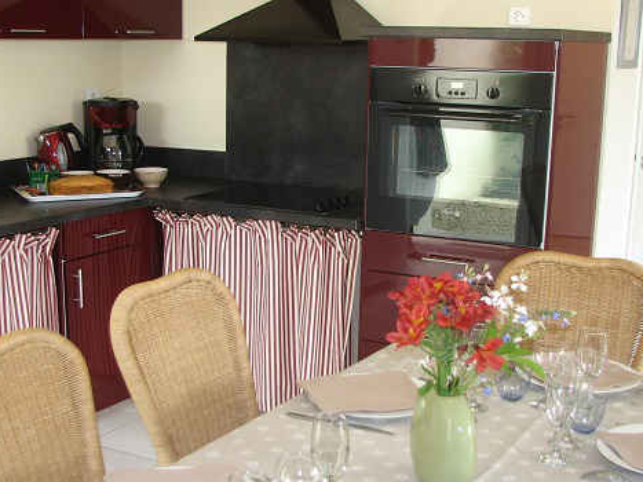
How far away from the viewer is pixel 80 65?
425 cm

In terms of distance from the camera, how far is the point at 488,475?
1734mm

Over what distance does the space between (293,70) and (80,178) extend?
1.00m

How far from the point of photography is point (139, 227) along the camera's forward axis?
3803 mm

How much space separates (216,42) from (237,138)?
0.46m

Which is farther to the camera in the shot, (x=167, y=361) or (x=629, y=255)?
(x=629, y=255)

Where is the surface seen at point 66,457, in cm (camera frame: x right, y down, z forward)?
(-47, 40, 181)

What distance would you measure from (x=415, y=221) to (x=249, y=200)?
704 mm

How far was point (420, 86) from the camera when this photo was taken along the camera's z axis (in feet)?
10.9

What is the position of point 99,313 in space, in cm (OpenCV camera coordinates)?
(-84, 27, 367)

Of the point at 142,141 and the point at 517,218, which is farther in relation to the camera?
the point at 142,141

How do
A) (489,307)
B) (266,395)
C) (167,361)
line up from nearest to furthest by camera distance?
(489,307), (167,361), (266,395)

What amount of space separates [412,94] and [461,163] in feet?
0.95

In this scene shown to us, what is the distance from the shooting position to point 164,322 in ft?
6.99

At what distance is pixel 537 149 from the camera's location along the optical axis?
10.5 ft

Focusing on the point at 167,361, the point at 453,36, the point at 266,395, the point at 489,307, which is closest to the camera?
the point at 489,307

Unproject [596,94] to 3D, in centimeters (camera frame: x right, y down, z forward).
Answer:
(92, -49, 327)

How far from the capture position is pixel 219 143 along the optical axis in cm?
433

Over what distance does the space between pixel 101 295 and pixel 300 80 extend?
122 centimetres

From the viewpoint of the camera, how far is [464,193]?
3.35 metres

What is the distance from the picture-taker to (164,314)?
84.2 inches

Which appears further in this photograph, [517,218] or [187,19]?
[187,19]

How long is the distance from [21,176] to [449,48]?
6.14 feet
